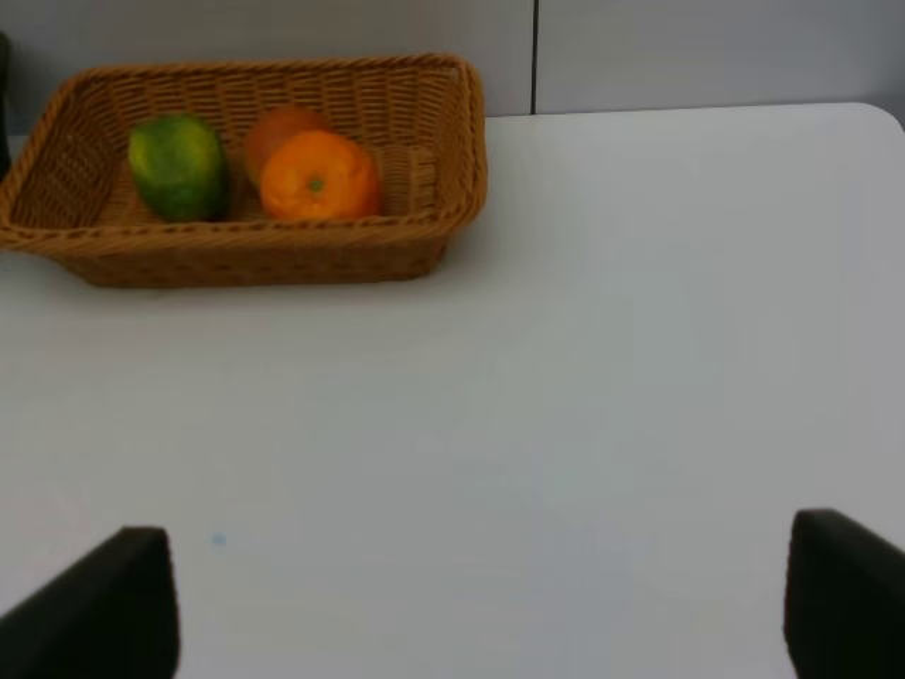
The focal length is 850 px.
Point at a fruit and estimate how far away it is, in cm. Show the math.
Location: (177, 161)
Opposite edges: (131, 173), (227, 163)
Size in the image = sqrt((227 - 131)^2 + (173 - 163)^2) = 97 px
Real size ≈ 5.9 cm
Distance from the camera = focal length * real size / size in the image = 850 * 5.9 / 97 = 51.7 cm
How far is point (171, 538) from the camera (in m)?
0.430
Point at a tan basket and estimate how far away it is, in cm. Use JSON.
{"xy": [74, 211], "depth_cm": 57.4}
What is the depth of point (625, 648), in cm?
37.9
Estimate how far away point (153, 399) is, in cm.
49.5
